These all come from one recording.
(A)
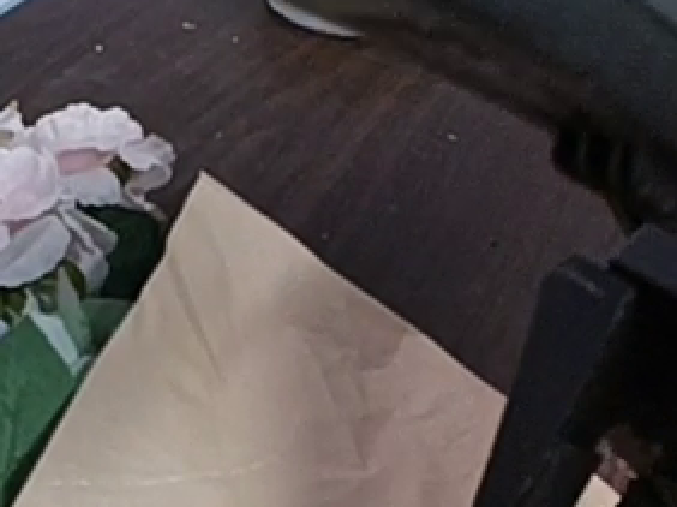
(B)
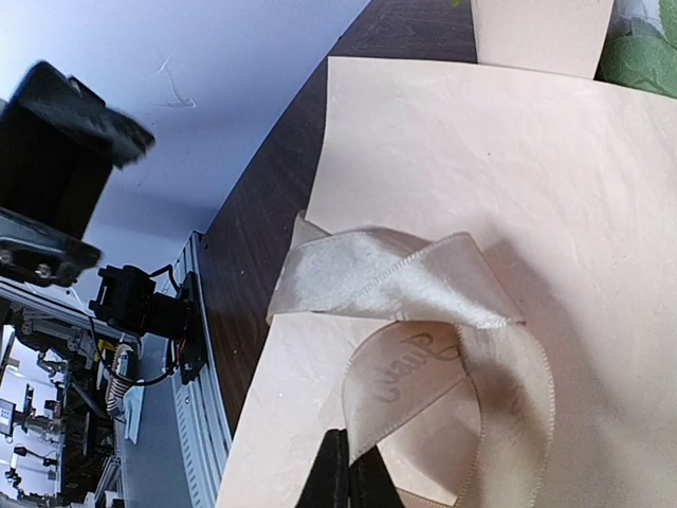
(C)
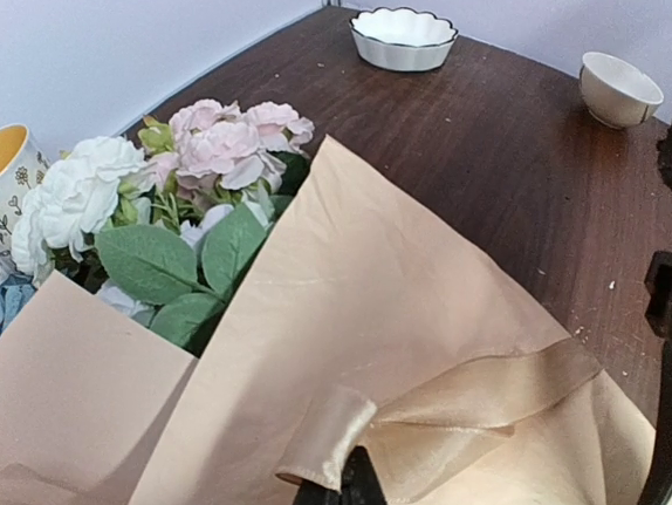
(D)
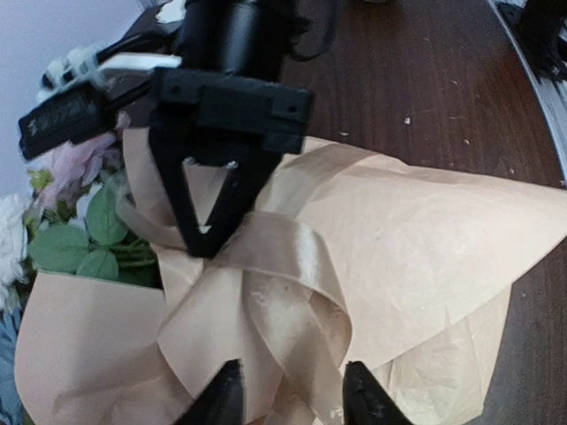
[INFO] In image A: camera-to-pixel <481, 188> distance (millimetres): 392
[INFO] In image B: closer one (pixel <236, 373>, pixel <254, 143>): pixel <236, 373>
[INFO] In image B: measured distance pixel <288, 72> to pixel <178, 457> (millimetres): 625
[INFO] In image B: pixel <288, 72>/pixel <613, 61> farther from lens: pixel <288, 72>
